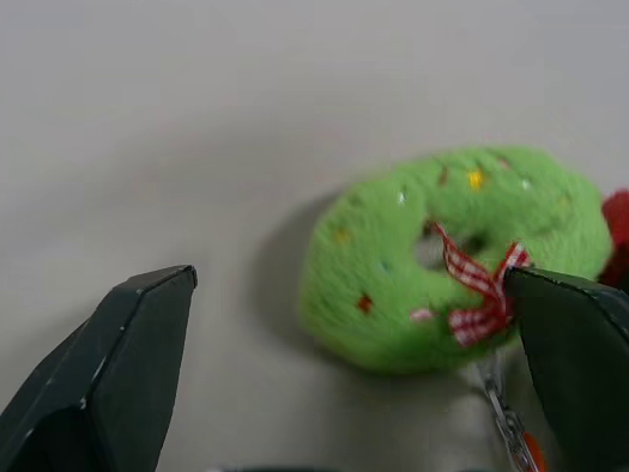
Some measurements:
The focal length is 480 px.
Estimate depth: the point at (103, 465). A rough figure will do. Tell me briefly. The distance from the camera to the point at (103, 465) is 61 mm.
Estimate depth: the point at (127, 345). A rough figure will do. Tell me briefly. The distance from the camera to the point at (127, 345) is 66 mm.
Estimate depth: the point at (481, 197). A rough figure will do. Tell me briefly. The distance from the camera to the point at (481, 197) is 118 mm.
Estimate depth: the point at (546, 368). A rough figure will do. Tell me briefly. The distance from the camera to the point at (546, 368) is 84 mm.
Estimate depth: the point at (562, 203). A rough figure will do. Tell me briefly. The distance from the camera to the point at (562, 203) is 118 mm.
